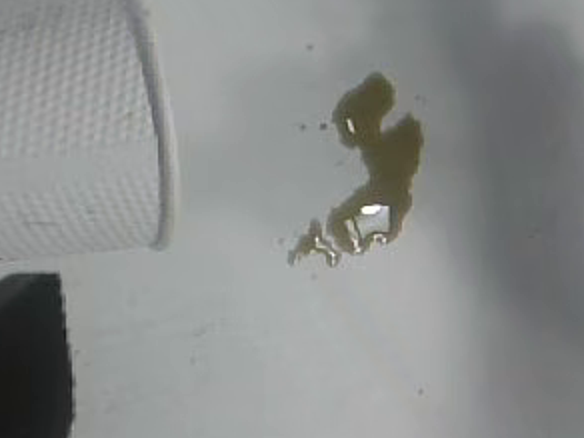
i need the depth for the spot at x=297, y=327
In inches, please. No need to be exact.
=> 16 inches.
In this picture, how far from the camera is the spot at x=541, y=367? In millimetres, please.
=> 456 millimetres.
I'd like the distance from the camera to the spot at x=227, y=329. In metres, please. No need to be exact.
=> 0.40 metres.
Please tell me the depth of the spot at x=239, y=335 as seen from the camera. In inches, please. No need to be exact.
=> 16 inches.
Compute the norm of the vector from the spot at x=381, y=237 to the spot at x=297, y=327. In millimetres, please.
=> 49 millimetres.
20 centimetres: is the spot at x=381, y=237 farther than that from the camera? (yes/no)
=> Yes.
